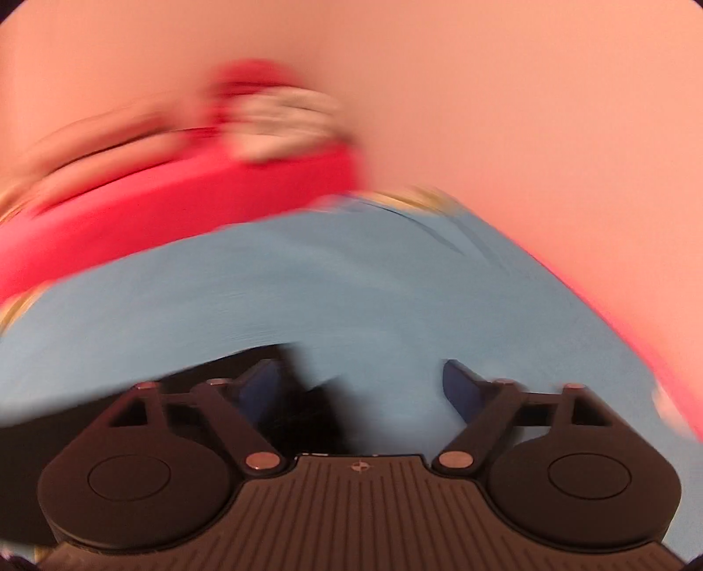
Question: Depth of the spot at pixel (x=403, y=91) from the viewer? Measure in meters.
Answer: 0.617 meters

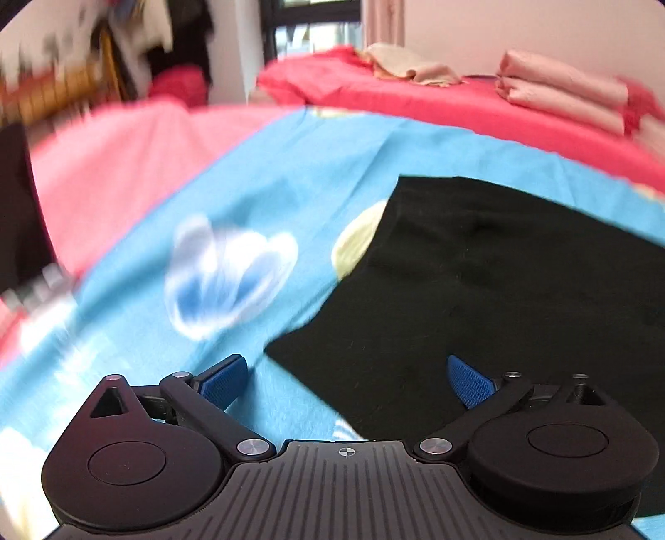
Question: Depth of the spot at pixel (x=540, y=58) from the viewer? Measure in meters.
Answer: 0.627 meters

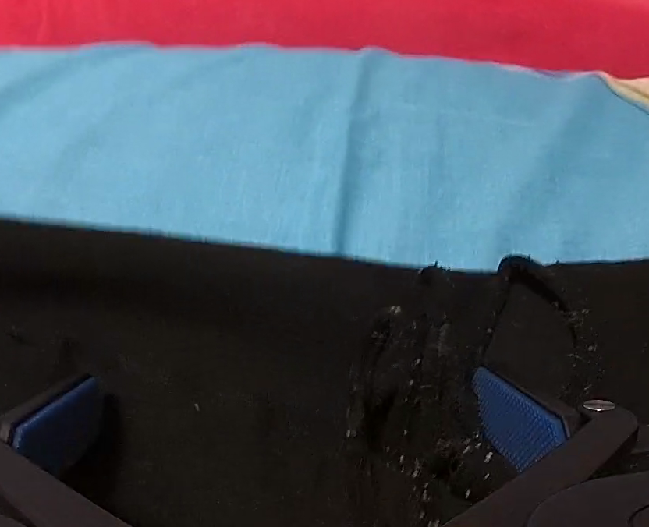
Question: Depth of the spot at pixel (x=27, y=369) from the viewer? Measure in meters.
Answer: 0.143 meters

